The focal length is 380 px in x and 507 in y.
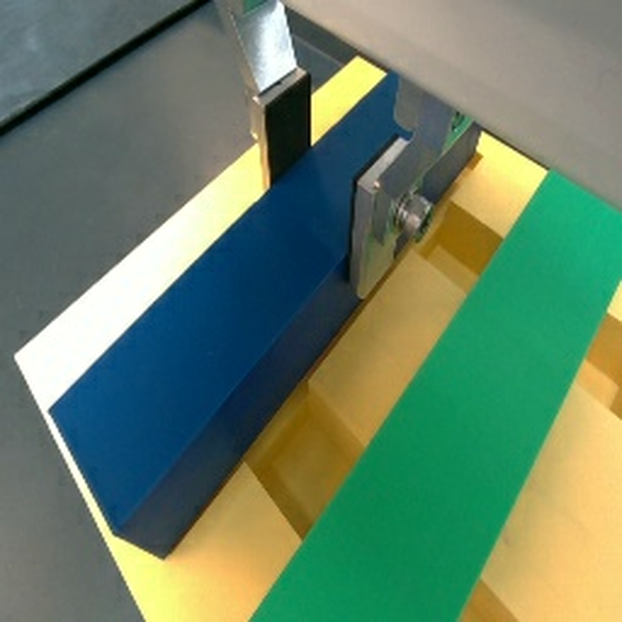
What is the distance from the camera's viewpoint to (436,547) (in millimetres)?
96

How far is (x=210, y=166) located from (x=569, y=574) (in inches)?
10.58

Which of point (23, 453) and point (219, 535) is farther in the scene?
point (23, 453)

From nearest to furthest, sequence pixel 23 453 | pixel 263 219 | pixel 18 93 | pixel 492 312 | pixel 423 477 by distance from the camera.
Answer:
1. pixel 423 477
2. pixel 492 312
3. pixel 263 219
4. pixel 23 453
5. pixel 18 93

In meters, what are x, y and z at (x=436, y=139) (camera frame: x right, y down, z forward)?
(0.038, -0.037, 0.109)

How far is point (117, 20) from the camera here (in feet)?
1.161

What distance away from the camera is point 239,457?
143mm

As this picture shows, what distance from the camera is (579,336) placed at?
12.0 centimetres

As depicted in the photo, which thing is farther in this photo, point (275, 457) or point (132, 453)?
point (275, 457)

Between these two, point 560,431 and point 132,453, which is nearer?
point 132,453

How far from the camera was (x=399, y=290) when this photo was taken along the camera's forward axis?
164mm

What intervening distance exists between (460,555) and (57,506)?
0.185 meters

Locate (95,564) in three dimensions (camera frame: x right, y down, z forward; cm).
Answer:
(-9.5, 8.7, 17.2)

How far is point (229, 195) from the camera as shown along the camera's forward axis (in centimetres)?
19.5

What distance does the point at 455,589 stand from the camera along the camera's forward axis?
92 mm

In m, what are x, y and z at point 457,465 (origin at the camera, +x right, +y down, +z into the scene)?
(0.043, 0.032, 0.105)

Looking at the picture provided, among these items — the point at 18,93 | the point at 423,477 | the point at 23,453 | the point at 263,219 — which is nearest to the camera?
the point at 423,477

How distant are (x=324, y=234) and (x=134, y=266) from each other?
94 mm

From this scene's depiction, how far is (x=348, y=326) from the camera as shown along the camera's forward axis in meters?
0.162

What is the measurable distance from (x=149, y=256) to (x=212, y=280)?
2.38 inches

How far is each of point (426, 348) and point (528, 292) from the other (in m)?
0.039

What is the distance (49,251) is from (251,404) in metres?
0.205

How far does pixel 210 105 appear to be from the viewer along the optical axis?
31.8cm
